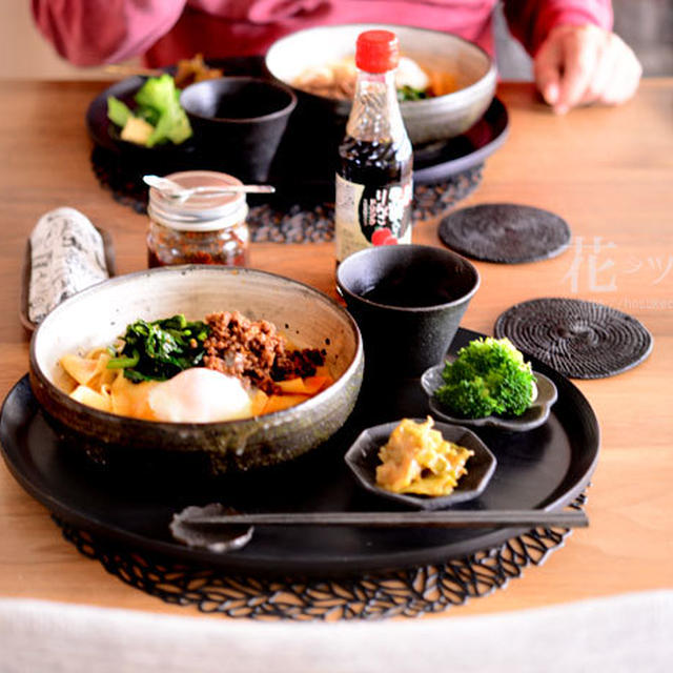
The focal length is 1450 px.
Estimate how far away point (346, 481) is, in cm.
89.4
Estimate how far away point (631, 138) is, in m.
1.450
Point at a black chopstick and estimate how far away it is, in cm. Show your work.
Location: (402, 519)
Edge pixels: (181, 519), (588, 519)
Size in pixels = 588 - 181 = 407 px
Physical size ≈ 23.6 cm
Distance = focal length * physical size / size in pixels = 1450 * 23.6 / 407 = 84.1 cm
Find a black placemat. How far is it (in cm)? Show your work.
Location: (327, 590)
Edge pixels: (66, 539), (563, 544)
Size in pixels = sqrt((563 - 66)^2 + (544 - 539)^2) = 497 px
Physical size ≈ 28.8 cm
Distance = focal length * physical size / size in pixels = 1450 * 28.8 / 497 = 84.0 cm
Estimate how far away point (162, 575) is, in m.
0.846
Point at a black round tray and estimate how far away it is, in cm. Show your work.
Location: (298, 142)
Edge pixels: (89, 133), (493, 151)
Size in pixels = sqrt((493 - 89)^2 + (151 - 133)^2) = 404 px
Physical size ≈ 36.9 cm
Distance = focal length * physical size / size in pixels = 1450 * 36.9 / 404 = 132.4 cm
